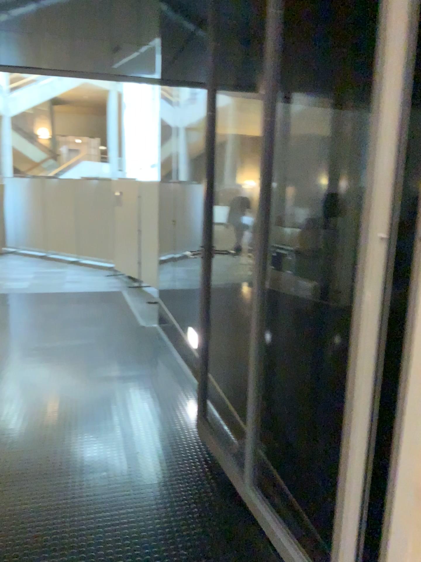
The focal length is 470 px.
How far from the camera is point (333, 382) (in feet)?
5.51

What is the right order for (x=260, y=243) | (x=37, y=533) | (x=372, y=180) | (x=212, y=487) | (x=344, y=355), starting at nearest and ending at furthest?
(x=372, y=180)
(x=344, y=355)
(x=260, y=243)
(x=37, y=533)
(x=212, y=487)

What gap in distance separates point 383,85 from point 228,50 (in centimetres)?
129

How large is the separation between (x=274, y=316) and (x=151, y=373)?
2.31m

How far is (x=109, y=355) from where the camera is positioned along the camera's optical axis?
4227 millimetres

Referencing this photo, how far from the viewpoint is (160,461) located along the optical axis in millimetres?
2508

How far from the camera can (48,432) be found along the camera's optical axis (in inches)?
111

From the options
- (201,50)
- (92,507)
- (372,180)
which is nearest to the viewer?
(372,180)

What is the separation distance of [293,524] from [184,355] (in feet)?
7.27

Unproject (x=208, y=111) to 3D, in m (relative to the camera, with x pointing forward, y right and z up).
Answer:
(2.41, -0.02, 0.86)

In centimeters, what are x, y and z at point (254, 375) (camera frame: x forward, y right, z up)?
(199, 18, -41)

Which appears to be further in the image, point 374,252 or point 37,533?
point 37,533

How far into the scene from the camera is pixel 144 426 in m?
2.92

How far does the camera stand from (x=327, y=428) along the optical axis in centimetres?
171

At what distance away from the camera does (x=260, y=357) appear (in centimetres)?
192

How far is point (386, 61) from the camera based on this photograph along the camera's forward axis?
3.86 feet

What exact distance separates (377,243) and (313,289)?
0.52 metres

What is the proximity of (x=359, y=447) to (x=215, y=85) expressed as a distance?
70.2 inches

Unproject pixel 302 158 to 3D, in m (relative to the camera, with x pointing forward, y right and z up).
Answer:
(1.67, 0.32, 0.43)

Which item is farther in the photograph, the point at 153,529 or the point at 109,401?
the point at 109,401

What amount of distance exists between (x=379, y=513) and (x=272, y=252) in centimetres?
94

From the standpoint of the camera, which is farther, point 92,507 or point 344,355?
point 92,507

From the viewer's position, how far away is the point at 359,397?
135 cm
